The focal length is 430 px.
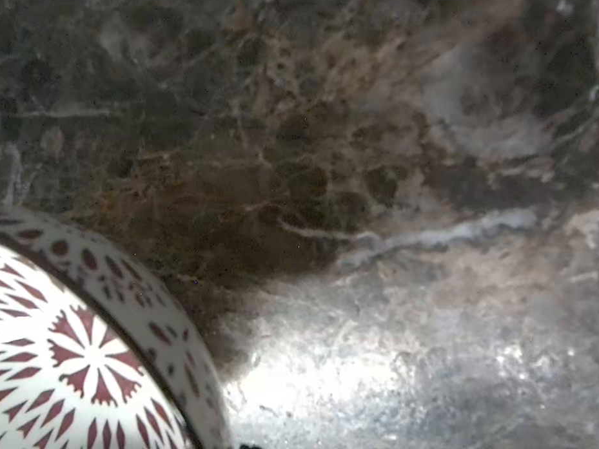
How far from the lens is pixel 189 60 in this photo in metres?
0.11

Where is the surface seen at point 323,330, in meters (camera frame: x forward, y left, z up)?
(0.132, -0.006, -0.029)

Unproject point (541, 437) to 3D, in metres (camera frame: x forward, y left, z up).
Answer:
(0.134, -0.064, -0.054)

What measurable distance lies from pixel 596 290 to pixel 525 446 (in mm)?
46

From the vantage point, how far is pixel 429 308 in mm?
127

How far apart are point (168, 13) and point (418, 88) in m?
0.07

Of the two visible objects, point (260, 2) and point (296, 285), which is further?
point (296, 285)

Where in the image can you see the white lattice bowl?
(8, 388)

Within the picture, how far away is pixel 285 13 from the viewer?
0.355 feet

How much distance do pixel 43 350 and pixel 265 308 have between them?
0.237ft

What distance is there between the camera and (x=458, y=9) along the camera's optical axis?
0.10m

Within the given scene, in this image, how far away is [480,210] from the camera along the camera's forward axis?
0.386 feet

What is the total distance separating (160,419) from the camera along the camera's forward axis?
0.13m

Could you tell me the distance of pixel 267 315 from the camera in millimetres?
132

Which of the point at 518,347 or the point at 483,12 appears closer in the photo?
the point at 483,12

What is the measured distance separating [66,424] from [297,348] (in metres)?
0.08

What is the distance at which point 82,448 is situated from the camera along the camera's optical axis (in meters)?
0.13
